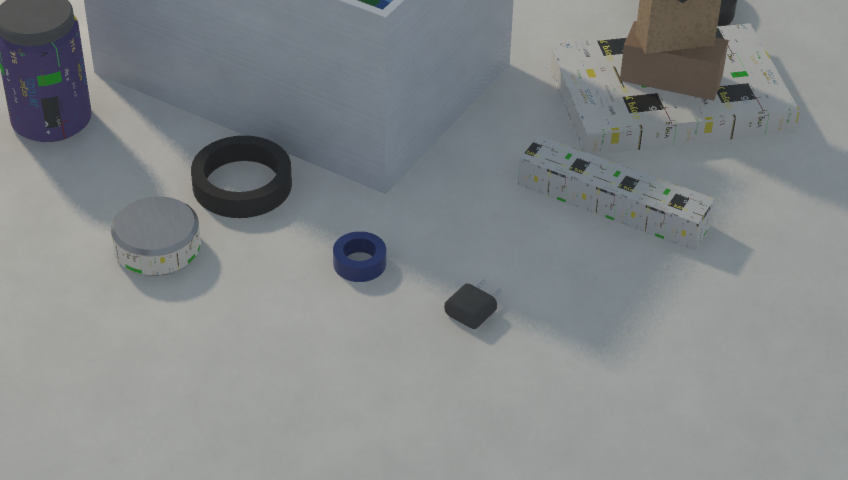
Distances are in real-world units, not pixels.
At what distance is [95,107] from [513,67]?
0.461 metres

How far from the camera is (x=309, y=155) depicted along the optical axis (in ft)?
5.823

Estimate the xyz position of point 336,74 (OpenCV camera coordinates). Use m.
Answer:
(-0.086, -0.163, 1.680)

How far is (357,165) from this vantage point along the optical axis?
174.4 cm

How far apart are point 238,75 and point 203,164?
100 mm

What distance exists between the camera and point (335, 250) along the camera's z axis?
165.7 cm

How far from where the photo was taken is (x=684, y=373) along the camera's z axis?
61.85 inches

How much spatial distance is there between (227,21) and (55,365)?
15.50 inches

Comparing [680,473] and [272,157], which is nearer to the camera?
[680,473]

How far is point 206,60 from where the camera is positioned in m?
1.773

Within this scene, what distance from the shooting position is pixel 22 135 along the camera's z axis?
179.4 centimetres

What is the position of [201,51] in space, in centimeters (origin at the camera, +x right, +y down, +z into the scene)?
(-23.0, -19.5, 176.9)

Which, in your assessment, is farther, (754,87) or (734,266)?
(754,87)

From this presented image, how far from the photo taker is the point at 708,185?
1.765m

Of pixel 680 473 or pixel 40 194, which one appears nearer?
pixel 680 473

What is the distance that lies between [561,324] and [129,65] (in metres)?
0.571

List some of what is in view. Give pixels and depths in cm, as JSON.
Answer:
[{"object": "box", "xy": [675, 67], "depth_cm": 180.8}]

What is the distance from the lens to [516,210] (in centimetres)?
173.2
